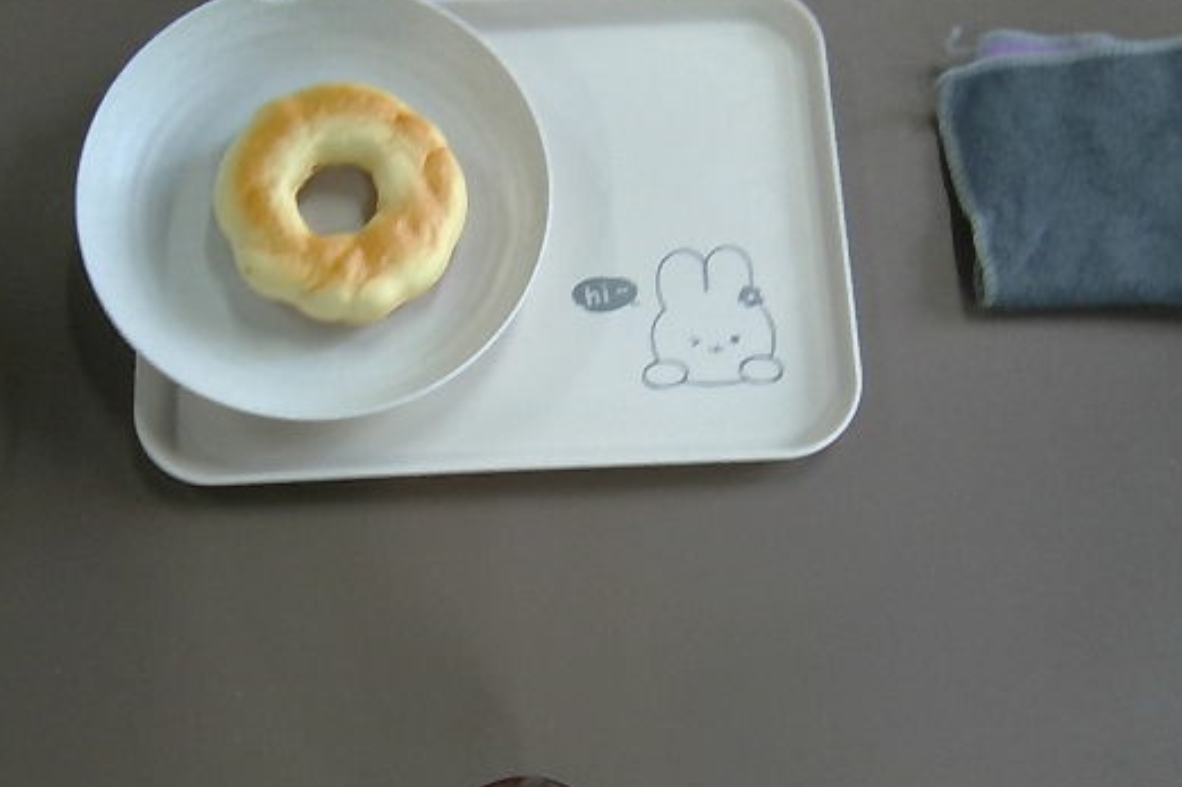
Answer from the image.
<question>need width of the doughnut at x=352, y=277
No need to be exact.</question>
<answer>About 0.10m.</answer>
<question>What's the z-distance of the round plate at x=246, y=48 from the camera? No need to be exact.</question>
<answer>About 0.47m.</answer>
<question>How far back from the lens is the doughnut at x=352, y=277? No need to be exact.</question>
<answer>About 0.43m.</answer>
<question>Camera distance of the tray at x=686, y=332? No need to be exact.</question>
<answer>About 0.46m.</answer>
